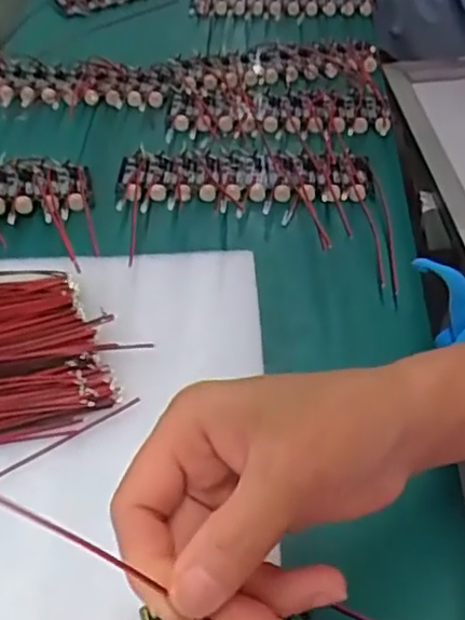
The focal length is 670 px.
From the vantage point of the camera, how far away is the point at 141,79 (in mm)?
522

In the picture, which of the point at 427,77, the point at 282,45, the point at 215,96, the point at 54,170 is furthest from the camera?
the point at 427,77

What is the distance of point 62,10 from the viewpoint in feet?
1.983

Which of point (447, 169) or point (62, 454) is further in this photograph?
point (447, 169)

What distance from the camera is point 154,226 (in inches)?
16.35

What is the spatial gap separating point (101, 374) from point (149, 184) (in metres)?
0.160

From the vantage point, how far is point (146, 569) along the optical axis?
0.607 feet

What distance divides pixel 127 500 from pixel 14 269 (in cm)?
21.9

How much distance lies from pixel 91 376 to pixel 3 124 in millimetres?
244

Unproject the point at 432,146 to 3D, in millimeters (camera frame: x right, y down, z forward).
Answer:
(275, -224, 924)

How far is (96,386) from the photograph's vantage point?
0.320 meters

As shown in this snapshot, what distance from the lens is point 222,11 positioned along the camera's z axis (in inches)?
23.61

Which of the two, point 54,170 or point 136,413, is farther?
point 54,170

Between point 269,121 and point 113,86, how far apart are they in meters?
0.126

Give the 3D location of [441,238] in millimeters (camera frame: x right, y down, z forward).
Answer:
(249, -84, 792)

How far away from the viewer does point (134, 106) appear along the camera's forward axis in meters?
0.501

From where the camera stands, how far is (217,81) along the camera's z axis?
1.667 ft

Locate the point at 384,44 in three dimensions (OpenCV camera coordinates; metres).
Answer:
(0.252, -0.436, 1.117)

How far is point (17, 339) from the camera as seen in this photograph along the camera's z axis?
0.326m

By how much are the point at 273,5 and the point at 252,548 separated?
1.746 feet

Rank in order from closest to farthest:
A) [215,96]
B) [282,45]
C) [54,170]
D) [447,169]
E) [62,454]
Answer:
[62,454] < [54,170] < [215,96] < [282,45] < [447,169]

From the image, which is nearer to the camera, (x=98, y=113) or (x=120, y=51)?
(x=98, y=113)

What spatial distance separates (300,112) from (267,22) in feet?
0.475
